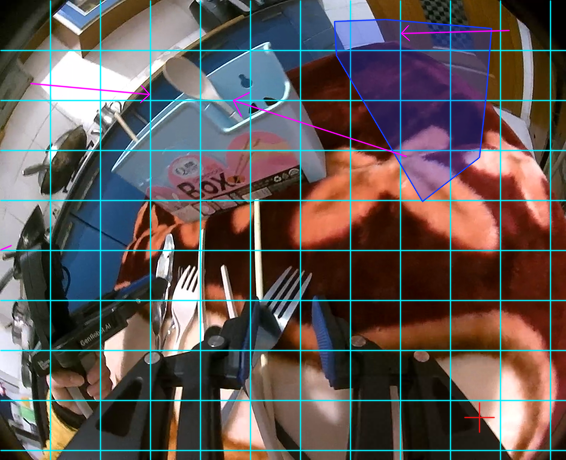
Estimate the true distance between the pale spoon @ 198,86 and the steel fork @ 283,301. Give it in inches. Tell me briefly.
About 7.0 in apart.
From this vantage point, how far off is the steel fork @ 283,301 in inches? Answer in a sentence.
It's 5.0 in away.
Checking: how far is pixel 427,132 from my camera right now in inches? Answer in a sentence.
The camera is 5.5 in from pixel 427,132.
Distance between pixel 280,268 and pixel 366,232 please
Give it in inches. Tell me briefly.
Somewhere around 2.4 in.
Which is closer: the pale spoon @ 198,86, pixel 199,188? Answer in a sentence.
It's the pale spoon @ 198,86.
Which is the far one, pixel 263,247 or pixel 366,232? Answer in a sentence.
Pixel 263,247 is farther.
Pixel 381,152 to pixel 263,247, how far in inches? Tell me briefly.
Straight line: 5.2 in.
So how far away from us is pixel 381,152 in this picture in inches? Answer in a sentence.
It's about 6.5 in away.
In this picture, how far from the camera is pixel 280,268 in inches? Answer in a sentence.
Pixel 280,268 sits about 5.7 in away.
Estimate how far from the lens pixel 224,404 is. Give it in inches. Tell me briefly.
Around 4.7 in.
